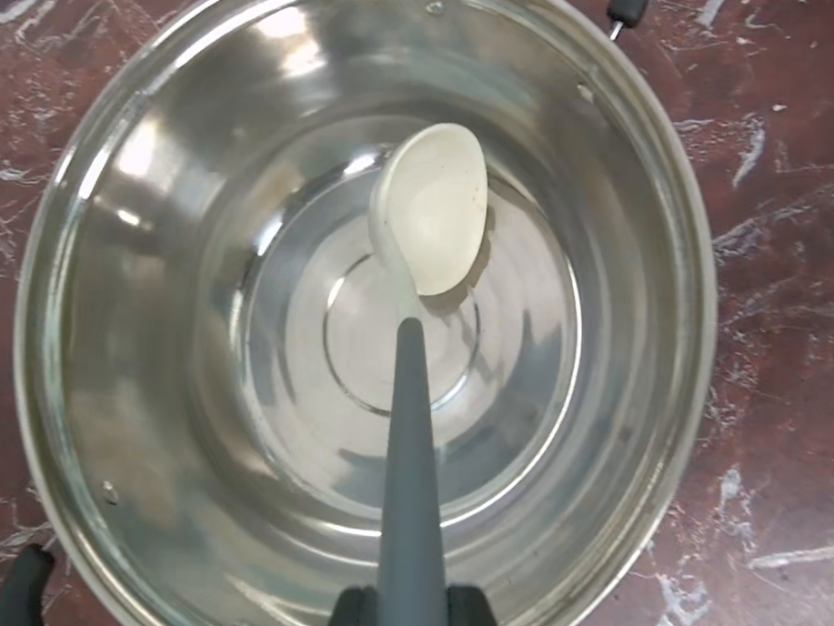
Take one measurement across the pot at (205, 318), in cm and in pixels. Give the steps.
Physical size: about 25.8 cm
Edges: (14, 368), (707, 227)
Size in the image = sqrt((707 - 14)^2 + (368 - 227)^2) = 707 px
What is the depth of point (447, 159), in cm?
29.4
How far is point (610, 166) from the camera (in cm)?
24.6
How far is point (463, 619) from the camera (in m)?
0.08
